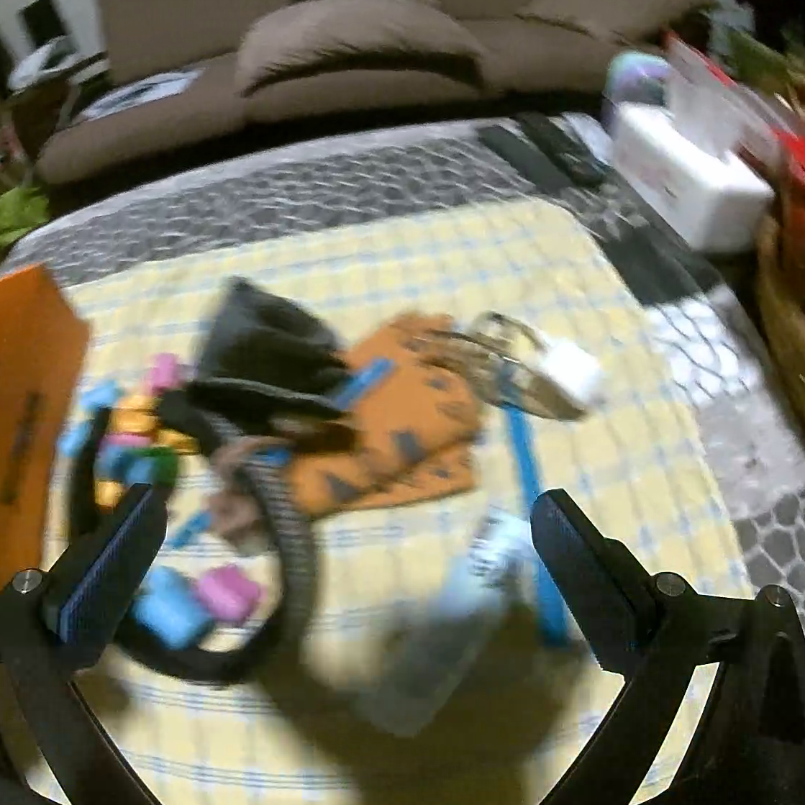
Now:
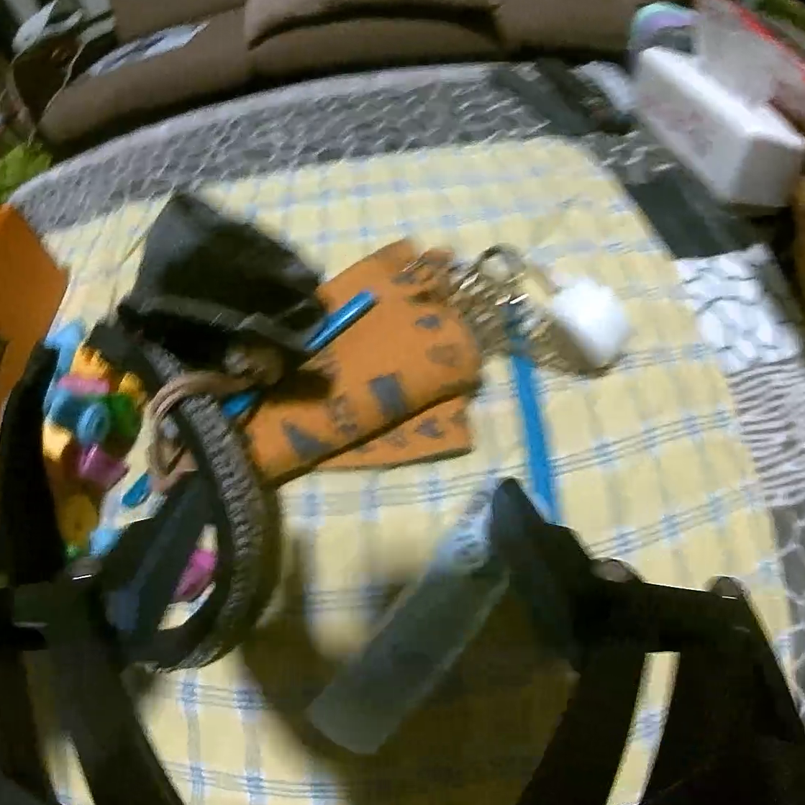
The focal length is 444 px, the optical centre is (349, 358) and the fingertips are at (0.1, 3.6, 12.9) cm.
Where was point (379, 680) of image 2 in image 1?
[421, 676]
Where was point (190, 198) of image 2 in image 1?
[237, 284]
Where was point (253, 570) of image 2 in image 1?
[306, 593]
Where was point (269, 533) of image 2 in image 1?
[312, 562]
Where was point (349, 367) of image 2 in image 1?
[371, 423]
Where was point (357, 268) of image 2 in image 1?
[375, 337]
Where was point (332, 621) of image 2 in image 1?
[368, 632]
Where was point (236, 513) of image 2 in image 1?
[290, 547]
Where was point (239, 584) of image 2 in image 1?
[298, 605]
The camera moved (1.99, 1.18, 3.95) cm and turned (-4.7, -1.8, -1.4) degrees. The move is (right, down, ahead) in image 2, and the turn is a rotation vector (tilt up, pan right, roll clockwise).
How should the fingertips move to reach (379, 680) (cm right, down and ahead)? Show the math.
Match in image 1: (421, 676)
Lens distortion: too large to triangulate
Depth by eye ~ 12.8 cm
Right of the camera ~ 1.1 cm
Down from the camera ~ 11.5 cm
Offset = (right, down, depth) - fingertips = (1.1, 11.5, 12.8) - (0.1, 3.6, 12.9) = (1.0, 7.9, -0.1) cm
If I closed now, would that point be between the fingertips? no
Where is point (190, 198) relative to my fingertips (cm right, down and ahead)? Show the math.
Match in image 1: (237, 284)
Lens distortion: too large to triangulate
Depth by eye ~ 16.4 cm
Right of the camera ~ -6.5 cm
Down from the camera ~ -6.5 cm
Offset = (right, down, depth) - fingertips = (-6.5, -6.5, 16.4) - (0.1, 3.6, 12.9) = (-6.6, -10.1, 3.5) cm
If I closed now, would that point be between the fingertips? no
